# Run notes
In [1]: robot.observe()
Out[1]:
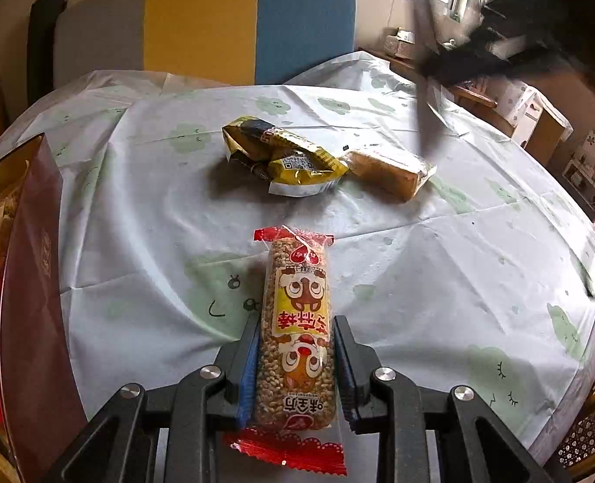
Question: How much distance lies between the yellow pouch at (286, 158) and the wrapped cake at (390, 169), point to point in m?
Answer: 0.091 meters

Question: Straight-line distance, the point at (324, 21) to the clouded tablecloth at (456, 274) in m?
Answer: 0.979 meters

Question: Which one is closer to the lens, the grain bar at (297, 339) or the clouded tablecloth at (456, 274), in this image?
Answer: the grain bar

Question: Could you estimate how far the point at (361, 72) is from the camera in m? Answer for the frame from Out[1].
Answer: 0.759 meters

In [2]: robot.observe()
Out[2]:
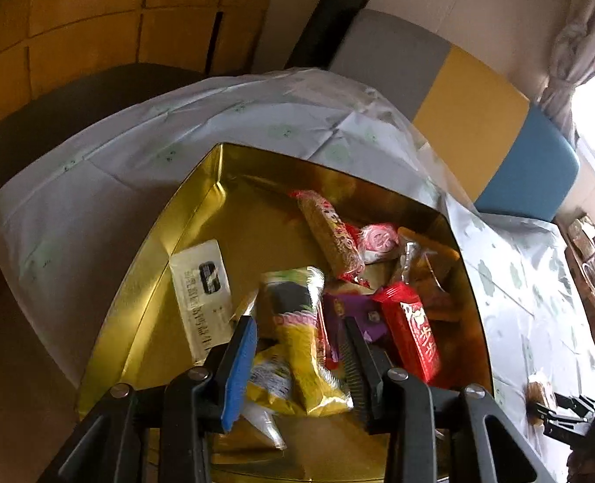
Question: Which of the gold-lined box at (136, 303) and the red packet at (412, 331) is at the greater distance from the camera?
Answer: the red packet

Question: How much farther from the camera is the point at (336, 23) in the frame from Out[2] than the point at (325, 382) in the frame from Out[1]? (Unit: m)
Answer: 0.718 meters

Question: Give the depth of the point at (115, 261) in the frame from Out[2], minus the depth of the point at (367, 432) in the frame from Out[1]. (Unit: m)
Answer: 0.132 meters

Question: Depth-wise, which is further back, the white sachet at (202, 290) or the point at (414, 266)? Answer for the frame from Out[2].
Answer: the point at (414, 266)

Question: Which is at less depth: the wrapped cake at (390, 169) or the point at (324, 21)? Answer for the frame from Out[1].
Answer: the wrapped cake at (390, 169)

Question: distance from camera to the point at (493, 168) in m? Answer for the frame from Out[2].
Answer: 0.790 meters

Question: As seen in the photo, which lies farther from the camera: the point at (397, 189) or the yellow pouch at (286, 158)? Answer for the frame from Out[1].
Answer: the point at (397, 189)

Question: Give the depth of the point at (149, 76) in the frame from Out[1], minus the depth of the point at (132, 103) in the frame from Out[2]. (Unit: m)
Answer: 0.258 meters

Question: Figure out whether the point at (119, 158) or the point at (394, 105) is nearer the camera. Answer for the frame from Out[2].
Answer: the point at (119, 158)

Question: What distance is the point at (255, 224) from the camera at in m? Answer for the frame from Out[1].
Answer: 0.170 meters

